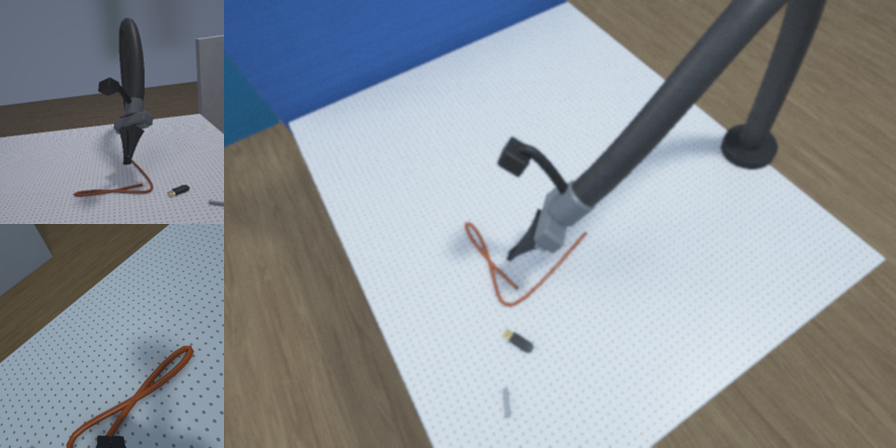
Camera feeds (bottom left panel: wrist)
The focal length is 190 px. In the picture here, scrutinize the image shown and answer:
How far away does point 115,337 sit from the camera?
0.807 feet

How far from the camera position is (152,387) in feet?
0.636

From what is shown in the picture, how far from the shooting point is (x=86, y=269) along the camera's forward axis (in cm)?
139.3

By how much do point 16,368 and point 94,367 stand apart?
0.118m

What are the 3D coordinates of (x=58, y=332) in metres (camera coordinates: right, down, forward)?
(-0.079, -0.006, 0.278)

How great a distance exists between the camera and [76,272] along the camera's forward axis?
1.409 metres

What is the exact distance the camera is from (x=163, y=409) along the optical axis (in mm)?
186

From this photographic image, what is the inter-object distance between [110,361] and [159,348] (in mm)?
60

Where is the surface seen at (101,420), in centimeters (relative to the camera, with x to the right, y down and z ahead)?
(-1.0, 8.5, 19.2)

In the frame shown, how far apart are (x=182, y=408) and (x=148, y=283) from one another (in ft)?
0.584

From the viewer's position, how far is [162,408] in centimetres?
18.7

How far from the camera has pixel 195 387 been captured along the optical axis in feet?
0.623

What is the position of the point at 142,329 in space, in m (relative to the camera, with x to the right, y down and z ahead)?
(0.039, -0.009, 0.243)

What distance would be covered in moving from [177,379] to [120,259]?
128.9 centimetres

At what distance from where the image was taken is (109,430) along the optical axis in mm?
182

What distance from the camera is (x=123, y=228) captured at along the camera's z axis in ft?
5.150

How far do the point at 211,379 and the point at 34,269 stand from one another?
1.693m
